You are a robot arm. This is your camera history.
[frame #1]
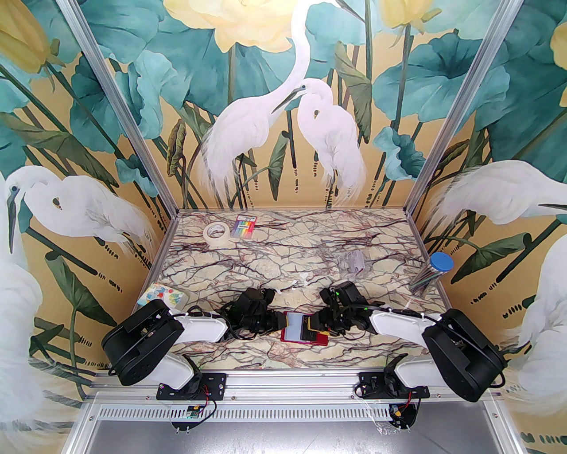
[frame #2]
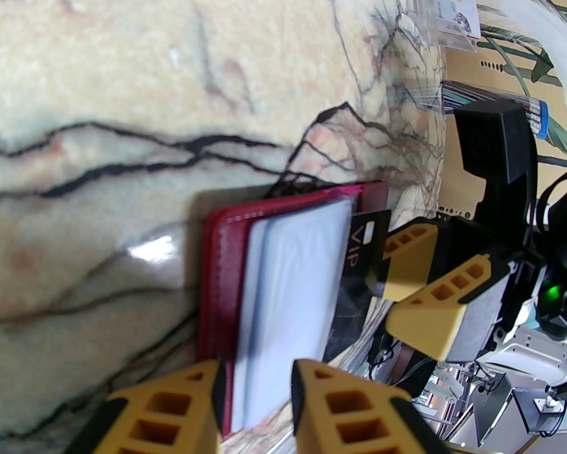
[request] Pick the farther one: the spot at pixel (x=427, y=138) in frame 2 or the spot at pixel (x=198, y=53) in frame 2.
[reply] The spot at pixel (x=427, y=138) in frame 2.
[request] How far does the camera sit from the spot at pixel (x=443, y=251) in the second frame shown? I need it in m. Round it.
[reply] 0.19 m.
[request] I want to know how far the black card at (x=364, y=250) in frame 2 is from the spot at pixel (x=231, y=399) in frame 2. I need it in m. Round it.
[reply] 0.09 m.
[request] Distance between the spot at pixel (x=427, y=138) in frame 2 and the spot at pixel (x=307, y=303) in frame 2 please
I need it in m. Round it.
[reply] 0.30 m.
